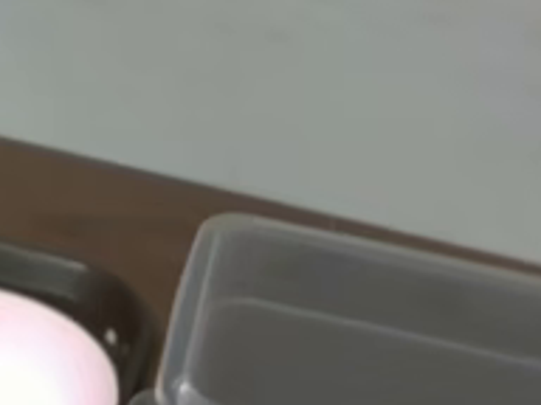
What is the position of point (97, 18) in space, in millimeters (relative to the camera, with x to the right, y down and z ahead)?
(-113, -118, 592)

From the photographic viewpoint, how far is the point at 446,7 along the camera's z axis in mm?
577

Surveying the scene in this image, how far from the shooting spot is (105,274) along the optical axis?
469 mm

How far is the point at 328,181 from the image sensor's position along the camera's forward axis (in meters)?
0.62

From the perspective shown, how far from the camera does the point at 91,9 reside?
59.0cm

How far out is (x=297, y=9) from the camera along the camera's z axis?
58.2cm

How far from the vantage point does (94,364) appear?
0.34 metres

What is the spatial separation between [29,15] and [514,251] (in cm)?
35.6

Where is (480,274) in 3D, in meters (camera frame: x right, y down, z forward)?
(0.077, 0.027, 0.351)

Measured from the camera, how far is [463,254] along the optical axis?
0.63m

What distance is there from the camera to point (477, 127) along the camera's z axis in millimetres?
603

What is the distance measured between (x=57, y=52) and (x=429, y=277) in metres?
0.34

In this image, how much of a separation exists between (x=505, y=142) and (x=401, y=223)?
84 millimetres

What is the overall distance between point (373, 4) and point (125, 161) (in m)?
0.19

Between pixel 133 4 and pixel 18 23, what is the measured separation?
7.9 centimetres

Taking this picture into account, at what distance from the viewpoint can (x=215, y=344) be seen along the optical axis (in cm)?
35.4

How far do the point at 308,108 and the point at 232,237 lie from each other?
0.919 feet

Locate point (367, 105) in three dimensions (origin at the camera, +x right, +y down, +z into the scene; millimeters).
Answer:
(59, -61, 602)
